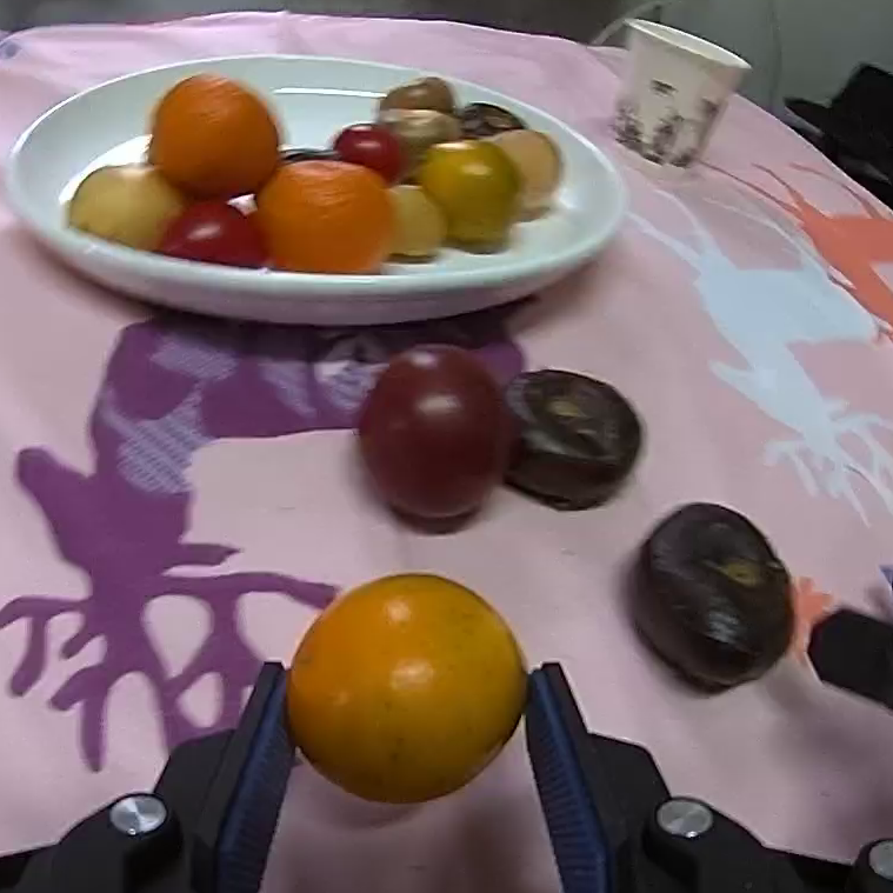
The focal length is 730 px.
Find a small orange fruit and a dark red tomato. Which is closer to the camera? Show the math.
Small orange fruit: pixel (406, 687), depth ~ 10.0 cm
Dark red tomato: pixel (435, 434), depth ~ 16.2 cm
Comparison: 10.0 < 16.2
Closer to the camera: small orange fruit
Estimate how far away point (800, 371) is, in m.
0.259
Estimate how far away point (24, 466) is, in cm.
17.1
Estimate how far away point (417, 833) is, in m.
0.130
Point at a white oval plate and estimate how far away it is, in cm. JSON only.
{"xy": [57, 150], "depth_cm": 26.0}
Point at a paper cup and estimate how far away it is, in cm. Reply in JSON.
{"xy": [671, 91], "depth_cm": 33.0}
